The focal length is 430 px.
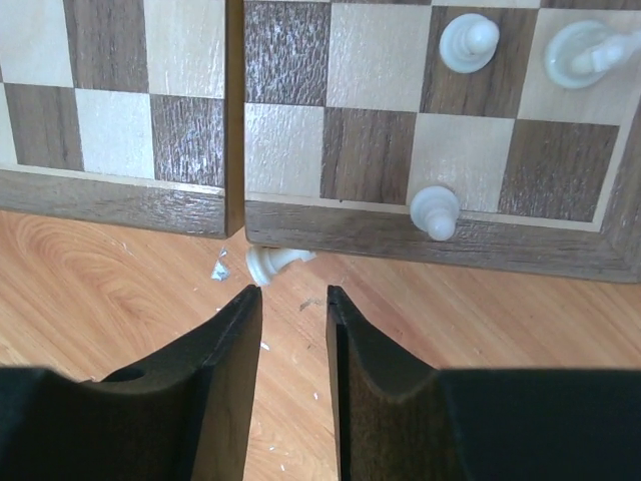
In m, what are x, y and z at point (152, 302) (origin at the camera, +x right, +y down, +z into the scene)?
(-0.083, 0.031, 0.212)

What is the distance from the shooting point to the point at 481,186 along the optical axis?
14.2 centimetres

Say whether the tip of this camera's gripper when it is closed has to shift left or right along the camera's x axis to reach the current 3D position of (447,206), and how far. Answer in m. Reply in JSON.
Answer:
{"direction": "right", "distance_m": 0.050}

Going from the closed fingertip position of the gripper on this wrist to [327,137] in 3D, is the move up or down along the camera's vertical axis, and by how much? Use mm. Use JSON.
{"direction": "up", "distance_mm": 53}

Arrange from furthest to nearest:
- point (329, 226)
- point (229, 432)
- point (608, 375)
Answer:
point (329, 226) → point (229, 432) → point (608, 375)

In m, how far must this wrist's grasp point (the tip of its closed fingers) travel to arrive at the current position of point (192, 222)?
0.049

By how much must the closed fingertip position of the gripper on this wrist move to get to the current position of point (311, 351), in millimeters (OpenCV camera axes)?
(5, 34, 58)

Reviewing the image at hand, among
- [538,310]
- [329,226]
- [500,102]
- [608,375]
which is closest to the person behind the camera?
[608,375]

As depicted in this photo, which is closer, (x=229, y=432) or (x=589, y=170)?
(x=229, y=432)

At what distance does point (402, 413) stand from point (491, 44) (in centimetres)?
9.9

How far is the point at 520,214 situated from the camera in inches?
5.66

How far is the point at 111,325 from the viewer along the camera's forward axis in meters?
0.222

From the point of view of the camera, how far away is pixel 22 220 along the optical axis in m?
0.208

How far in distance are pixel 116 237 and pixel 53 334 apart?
0.076 metres

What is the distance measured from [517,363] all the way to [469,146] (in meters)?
0.107

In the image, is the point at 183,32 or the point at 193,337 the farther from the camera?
the point at 183,32

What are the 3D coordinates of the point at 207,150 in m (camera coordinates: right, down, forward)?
(-0.040, -0.032, 0.153)

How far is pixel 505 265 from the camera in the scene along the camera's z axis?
0.151 m

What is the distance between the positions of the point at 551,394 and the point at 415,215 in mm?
114

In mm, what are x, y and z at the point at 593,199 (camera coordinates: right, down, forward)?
(87, -13, 139)

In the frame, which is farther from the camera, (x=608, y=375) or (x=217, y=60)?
(x=217, y=60)

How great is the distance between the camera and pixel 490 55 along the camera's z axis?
12.5 cm

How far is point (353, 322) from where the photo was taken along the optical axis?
0.105 meters

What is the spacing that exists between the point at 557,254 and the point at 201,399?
0.421 ft

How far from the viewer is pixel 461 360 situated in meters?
0.196

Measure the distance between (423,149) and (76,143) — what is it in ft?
0.419

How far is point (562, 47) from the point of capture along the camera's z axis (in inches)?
4.67
